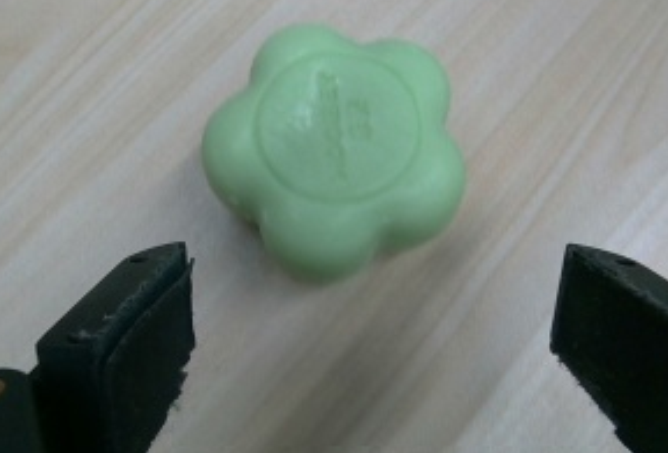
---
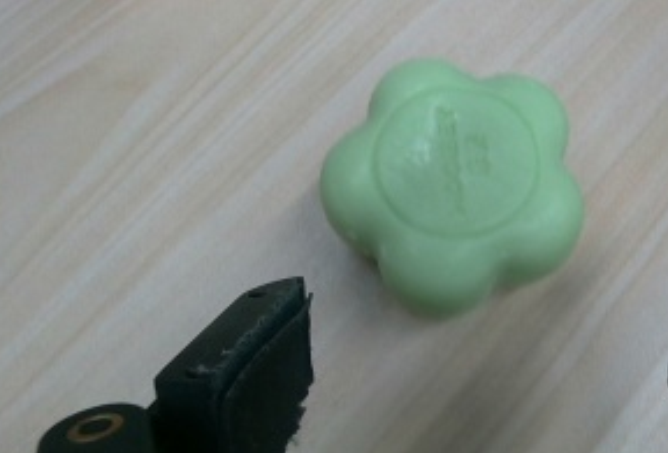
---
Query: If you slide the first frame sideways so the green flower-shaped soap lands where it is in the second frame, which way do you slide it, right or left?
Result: Right.
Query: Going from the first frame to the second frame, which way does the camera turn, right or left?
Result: Left.
